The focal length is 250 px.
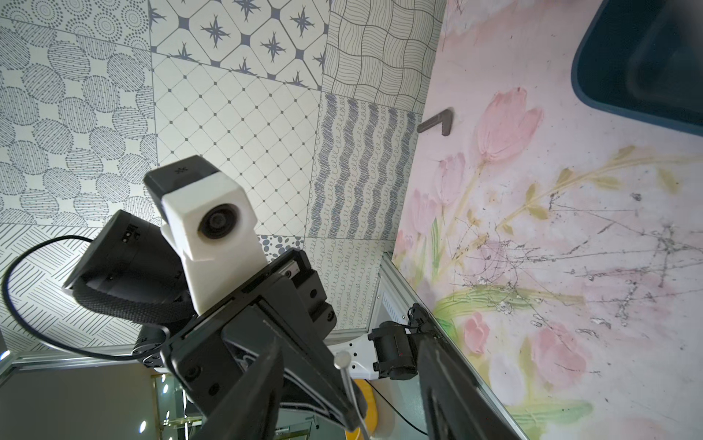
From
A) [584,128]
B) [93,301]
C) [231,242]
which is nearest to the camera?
[231,242]

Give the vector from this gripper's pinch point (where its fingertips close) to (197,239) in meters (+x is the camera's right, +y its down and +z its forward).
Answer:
(-0.071, -0.040, 0.019)

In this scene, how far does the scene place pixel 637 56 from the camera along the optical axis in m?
0.245

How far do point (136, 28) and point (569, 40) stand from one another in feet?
2.312

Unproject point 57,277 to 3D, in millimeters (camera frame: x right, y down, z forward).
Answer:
(-660, 132, 558)

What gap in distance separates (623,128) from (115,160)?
32.38 inches

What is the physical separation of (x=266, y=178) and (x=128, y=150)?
0.917 feet

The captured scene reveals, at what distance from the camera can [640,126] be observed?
0.247 metres

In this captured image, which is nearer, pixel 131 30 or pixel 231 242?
pixel 231 242

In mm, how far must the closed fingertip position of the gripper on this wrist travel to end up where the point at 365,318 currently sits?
822

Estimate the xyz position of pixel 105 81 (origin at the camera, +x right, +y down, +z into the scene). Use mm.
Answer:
(-467, -239, 472)

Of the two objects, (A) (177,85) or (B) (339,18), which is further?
(B) (339,18)

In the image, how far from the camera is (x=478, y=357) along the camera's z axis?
0.420m

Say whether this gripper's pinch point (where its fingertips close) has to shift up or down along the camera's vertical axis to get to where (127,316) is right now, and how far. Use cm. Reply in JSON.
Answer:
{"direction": "down", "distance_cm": 2.0}

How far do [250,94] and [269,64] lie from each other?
0.072 metres

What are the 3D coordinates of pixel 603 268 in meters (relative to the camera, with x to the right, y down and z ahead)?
(0.280, 0.055, 0.269)

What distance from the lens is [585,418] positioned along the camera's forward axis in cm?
27.8

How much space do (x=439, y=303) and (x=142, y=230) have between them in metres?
0.512

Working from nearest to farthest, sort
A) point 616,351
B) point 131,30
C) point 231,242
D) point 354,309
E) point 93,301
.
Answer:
point 231,242 → point 93,301 → point 616,351 → point 131,30 → point 354,309

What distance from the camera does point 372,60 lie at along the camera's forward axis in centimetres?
58.9

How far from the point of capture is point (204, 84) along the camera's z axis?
51.8 centimetres

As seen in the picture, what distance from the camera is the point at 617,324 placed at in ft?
0.842

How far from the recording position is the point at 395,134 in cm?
66.4

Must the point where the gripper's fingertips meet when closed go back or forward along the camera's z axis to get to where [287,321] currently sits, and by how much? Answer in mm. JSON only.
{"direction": "forward", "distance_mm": 43}

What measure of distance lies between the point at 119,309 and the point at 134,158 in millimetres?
491

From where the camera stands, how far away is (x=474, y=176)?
17.67 inches

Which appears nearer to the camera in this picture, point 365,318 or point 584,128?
point 584,128
